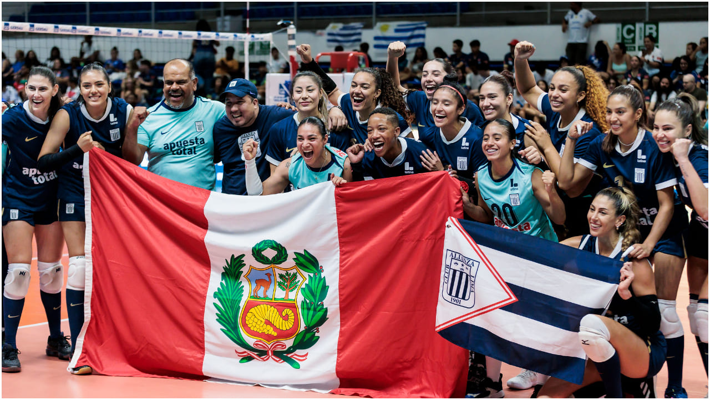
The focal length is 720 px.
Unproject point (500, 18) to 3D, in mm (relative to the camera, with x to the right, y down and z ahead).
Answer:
(3471, -4317, 17047)

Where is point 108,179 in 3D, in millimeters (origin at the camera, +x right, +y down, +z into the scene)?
(-1782, -150, 5168)

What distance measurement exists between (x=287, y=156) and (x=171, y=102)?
107 cm

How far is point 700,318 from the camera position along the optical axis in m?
4.43

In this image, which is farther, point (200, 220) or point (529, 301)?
point (200, 220)

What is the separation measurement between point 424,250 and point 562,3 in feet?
45.2

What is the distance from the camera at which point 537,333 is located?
4121 millimetres

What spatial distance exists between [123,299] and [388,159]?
2.13 m

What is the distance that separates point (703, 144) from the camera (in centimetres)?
422

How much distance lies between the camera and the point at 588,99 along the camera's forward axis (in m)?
4.79

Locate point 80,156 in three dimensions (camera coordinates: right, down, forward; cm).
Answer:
(-202, -32, 526)

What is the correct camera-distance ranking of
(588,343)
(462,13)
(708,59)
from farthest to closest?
1. (462,13)
2. (708,59)
3. (588,343)

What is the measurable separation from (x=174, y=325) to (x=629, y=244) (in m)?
3.03

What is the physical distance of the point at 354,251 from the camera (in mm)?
4660

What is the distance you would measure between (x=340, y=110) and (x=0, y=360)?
9.80 ft

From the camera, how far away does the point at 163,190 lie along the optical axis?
5047mm

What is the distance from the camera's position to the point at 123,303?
509 cm

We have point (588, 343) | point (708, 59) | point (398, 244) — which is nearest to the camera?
point (588, 343)

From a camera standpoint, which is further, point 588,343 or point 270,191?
point 270,191

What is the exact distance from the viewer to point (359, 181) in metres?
4.72

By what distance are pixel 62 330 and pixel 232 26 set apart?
553 inches

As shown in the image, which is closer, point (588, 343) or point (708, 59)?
point (588, 343)

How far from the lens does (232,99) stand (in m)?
5.35
